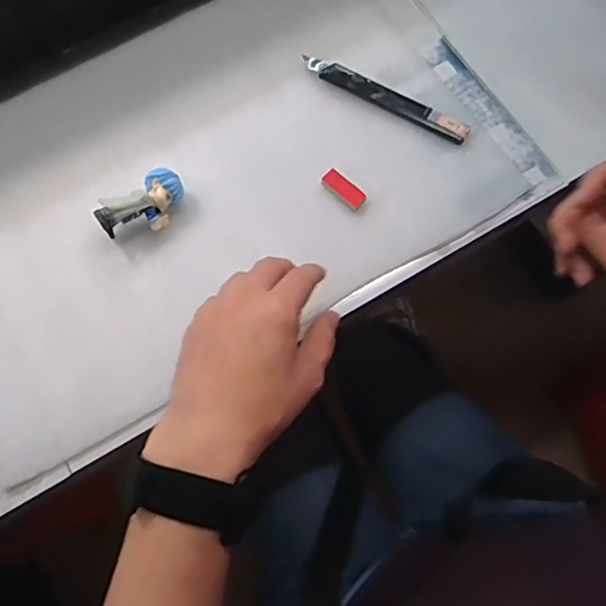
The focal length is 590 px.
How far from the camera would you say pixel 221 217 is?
42.9cm

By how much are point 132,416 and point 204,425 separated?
0.129m

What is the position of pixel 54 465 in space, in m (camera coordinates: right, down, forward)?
(-0.160, 0.105, 0.380)

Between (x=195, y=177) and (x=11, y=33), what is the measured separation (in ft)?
0.537

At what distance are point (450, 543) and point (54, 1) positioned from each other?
0.477 metres

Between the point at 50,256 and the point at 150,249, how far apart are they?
7.1 centimetres

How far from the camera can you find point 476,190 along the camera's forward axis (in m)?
0.431

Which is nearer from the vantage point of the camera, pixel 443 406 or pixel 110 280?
pixel 110 280

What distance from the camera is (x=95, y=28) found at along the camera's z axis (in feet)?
1.486

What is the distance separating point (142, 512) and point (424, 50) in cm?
39.6

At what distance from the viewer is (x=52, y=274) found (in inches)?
16.45

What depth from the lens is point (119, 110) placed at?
1.500ft

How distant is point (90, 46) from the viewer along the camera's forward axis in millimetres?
461

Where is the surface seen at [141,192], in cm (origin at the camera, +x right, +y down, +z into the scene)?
(-11.1, -7.6, 40.8)

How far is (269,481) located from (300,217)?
0.263 metres

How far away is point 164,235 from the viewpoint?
0.426 m

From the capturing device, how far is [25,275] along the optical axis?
41.9cm

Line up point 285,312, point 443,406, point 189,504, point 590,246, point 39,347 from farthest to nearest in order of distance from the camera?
point 443,406 → point 39,347 → point 590,246 → point 285,312 → point 189,504

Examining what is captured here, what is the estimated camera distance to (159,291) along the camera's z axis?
16.29 inches

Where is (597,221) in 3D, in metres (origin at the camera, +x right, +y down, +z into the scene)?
(0.180, -0.050, 0.360)

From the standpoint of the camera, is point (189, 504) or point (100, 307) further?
point (100, 307)

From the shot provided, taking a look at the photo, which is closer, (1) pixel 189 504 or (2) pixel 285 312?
(1) pixel 189 504

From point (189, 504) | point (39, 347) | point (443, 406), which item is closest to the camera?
point (189, 504)
